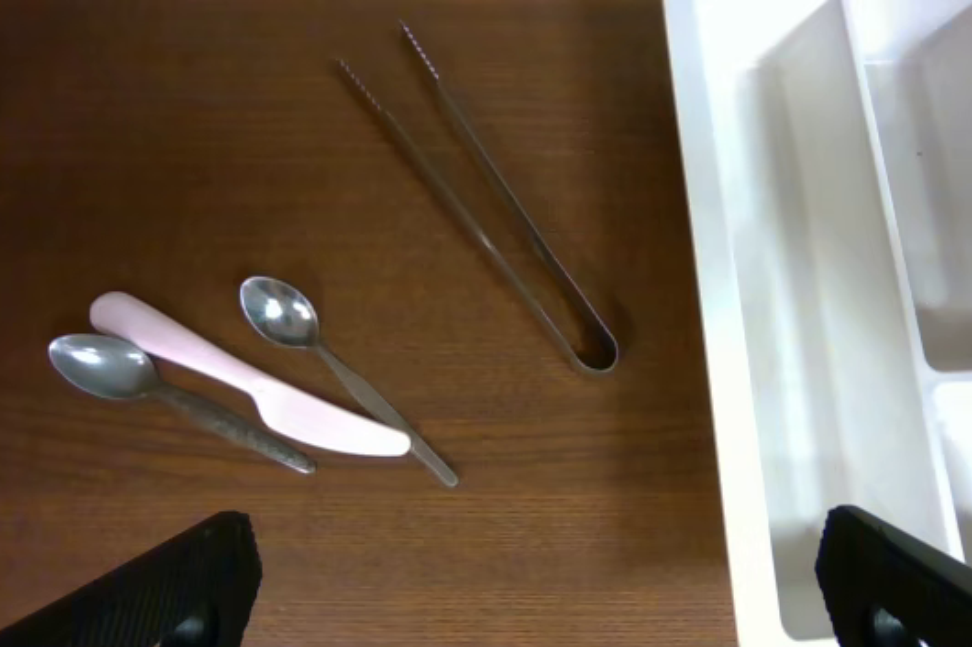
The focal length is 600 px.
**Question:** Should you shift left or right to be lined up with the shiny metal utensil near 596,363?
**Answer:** Right.

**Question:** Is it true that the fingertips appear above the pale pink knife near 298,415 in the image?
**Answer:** No.

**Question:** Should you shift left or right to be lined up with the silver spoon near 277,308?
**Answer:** Left.

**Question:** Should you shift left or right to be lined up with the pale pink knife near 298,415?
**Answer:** Left.

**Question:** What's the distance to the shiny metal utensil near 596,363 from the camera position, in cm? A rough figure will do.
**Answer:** Approx. 30 centimetres.

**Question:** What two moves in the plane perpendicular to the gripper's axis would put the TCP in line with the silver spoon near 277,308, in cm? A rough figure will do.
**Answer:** Left by 13 centimetres, then down by 4 centimetres.

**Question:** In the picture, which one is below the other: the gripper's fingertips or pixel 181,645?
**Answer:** Pixel 181,645.

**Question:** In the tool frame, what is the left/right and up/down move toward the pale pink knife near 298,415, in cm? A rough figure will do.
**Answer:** Left by 12 centimetres, then down by 9 centimetres.

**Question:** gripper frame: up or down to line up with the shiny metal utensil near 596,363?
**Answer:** Down.

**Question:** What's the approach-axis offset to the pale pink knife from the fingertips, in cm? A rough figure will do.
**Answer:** Approx. 17 centimetres.

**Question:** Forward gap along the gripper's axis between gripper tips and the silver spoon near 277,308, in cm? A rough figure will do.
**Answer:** Approx. 19 centimetres.

